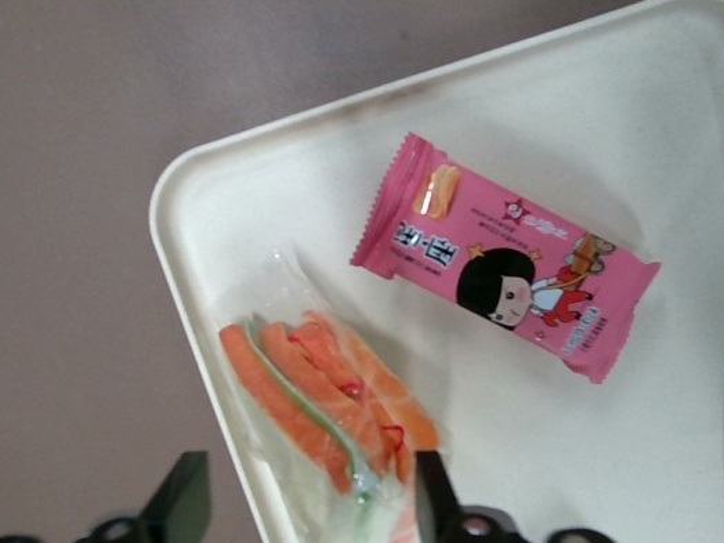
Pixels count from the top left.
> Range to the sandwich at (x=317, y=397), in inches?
9.0 in
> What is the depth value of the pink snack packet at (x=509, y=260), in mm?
208 mm
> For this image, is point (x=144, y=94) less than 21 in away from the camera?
yes
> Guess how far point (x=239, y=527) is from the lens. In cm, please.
27.6 cm
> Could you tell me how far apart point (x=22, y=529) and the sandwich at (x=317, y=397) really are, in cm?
20.2 cm
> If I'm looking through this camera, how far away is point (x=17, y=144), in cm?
25.0 cm
